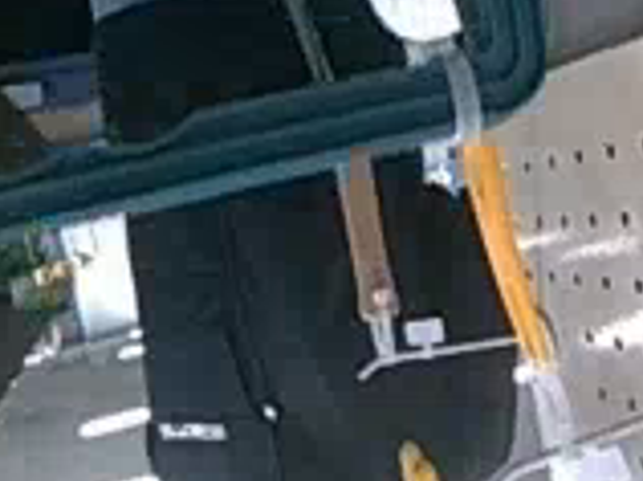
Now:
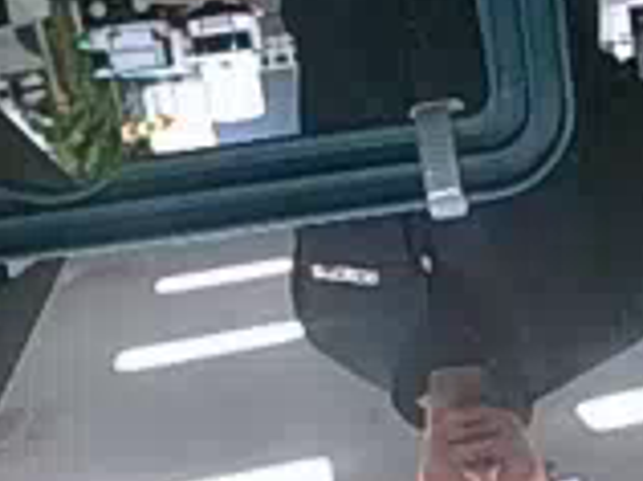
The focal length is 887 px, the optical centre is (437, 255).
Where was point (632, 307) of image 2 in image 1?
[481, 437]
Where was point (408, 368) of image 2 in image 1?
out of view
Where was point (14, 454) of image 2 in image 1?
out of view
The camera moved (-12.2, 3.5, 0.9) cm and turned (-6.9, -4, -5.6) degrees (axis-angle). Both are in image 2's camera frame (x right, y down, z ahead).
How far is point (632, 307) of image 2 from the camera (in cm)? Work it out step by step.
Match in image 1: (481, 437)
Lens distortion: small
Corrected for the turn = (481, 437) rotated by (6.9, 4, 5.6) degrees = (529, 335)
Disparity in x = 529 - 632 = -103 px
Pixels from centre = 529 - 437 = 92 px
Depth = (focal length * move right - pixels from centre * move ahead) / disparity = (887 * (-12.2) - 92 * 0.9) / (-103) = (-10821.4 - 82.8) / (-103) = -10904.2 / (-103) = 105.9 cm
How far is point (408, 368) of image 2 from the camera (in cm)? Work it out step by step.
Match in image 1: out of view, so can't triangulate
Depth ≈ 104.7 cm
